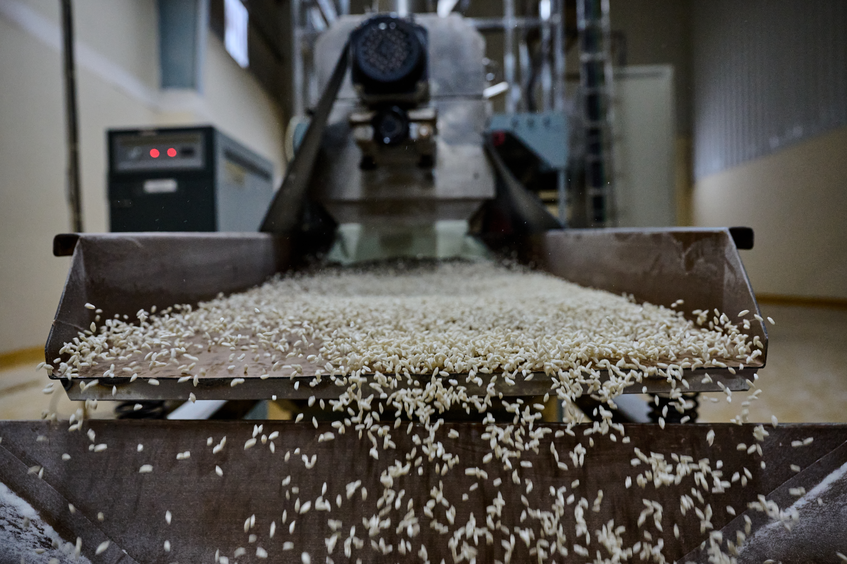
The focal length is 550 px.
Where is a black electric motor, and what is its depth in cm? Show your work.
Position in the image: (390, 62)
Opposite edges: (379, 15), (399, 105)
Size in the image = sqrt((399 - 379)^2 + (105 - 15)^2) = 92 px
Real size ≈ 17.0 cm
Depth = focal length * real size / size in the image = 550 * 17.0 / 92 = 101.6 cm
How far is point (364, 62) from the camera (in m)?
1.010
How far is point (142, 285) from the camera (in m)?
0.700
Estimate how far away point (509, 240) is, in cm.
136.6
